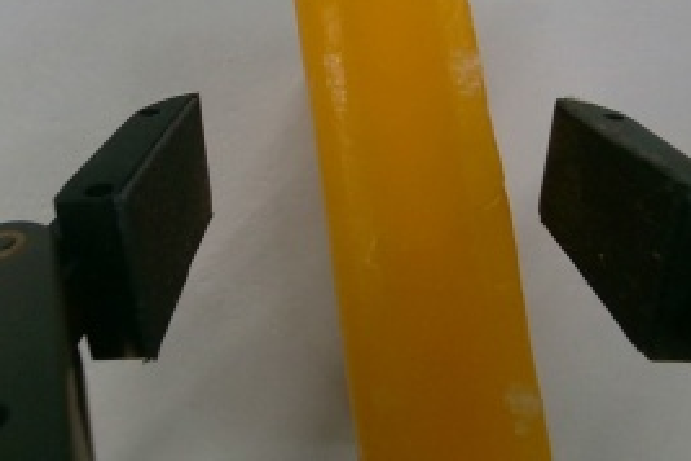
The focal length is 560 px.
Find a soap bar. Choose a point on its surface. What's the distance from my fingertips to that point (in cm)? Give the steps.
Where the fingertips would meet: pixel (364, 126), depth: about 10.8 cm
Soap bar: pixel (420, 234), depth: about 8.5 cm
Forward = object depth - fingertip depth = 8.5 - 10.8 = -2.3 cm
Right of the fingertips: about 0.8 cm
Down from the fingertips: about 1.7 cm
Distance = sqrt(forward^2 + right^2 + down^2) = sqrt((-2.3)^2 + 0.8^2 + 1.7^2) = 3.0 cm
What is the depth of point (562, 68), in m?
0.16
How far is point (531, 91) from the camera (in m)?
0.16
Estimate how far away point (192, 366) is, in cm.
14.7
